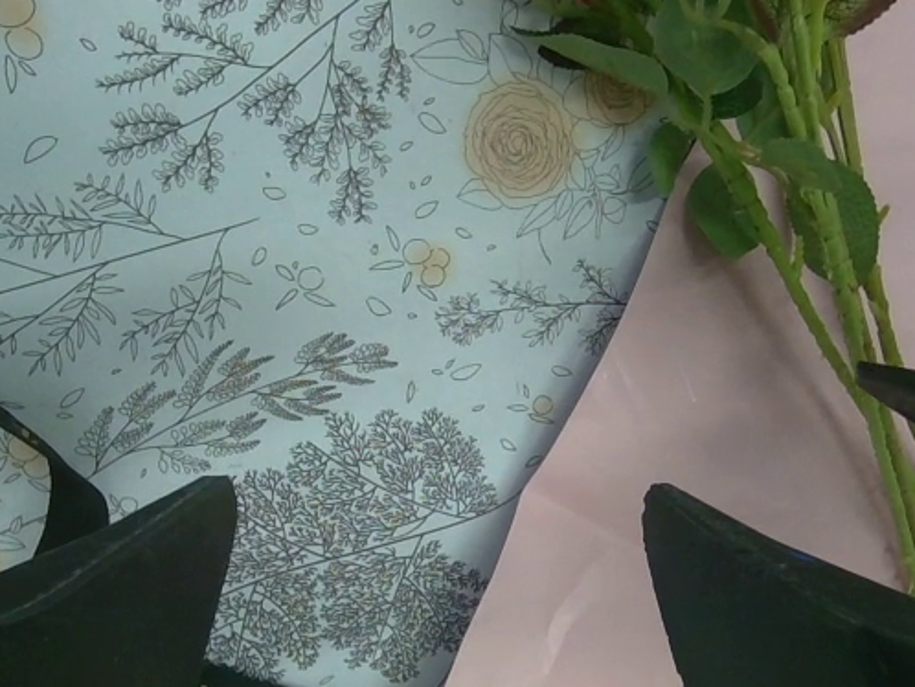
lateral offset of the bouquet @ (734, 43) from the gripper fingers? right 81 mm
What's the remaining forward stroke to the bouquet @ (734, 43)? ~123 mm
